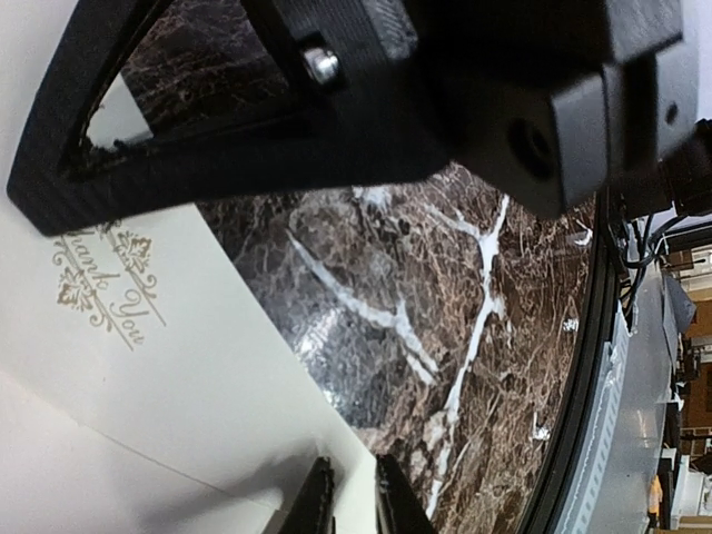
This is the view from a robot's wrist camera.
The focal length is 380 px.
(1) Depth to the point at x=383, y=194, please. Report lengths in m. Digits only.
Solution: 0.129
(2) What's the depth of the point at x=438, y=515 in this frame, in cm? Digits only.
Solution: 12.0
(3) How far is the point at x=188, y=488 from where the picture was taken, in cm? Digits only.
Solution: 7.3
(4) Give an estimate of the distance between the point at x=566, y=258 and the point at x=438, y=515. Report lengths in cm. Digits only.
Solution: 18.4
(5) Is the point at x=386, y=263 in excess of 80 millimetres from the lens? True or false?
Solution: true
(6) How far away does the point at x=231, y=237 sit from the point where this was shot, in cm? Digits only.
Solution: 9.4
